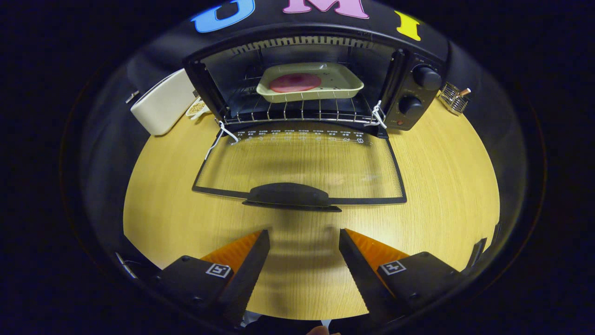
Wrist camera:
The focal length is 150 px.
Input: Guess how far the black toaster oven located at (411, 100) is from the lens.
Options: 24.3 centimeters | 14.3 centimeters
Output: 14.3 centimeters
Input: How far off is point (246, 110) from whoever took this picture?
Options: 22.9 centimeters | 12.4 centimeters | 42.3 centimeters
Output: 22.9 centimeters
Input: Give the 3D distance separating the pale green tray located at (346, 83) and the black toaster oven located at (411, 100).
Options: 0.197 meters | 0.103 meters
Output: 0.103 meters
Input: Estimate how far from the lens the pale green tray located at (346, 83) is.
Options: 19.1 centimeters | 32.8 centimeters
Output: 19.1 centimeters
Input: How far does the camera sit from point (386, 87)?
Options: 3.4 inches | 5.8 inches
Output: 5.8 inches
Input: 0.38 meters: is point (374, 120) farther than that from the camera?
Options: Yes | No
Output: No
